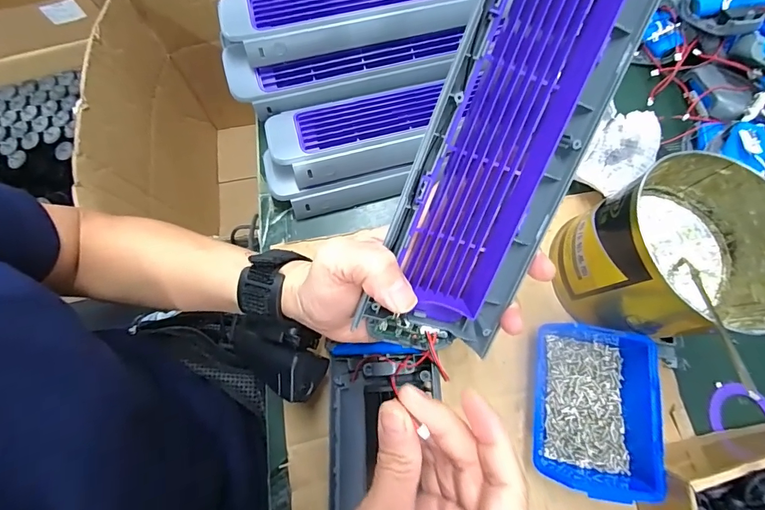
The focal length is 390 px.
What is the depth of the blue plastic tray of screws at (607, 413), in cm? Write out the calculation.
Edges: (598, 327), (599, 501)
Actual size ~ 13.5 cm
Apparent size = sqrt((599 - 598)**2 + (501 - 327)**2) = 174 px
Depth = focal length * actual size / apparent size = 390 * 13.5 / 174 = 30.3 cm
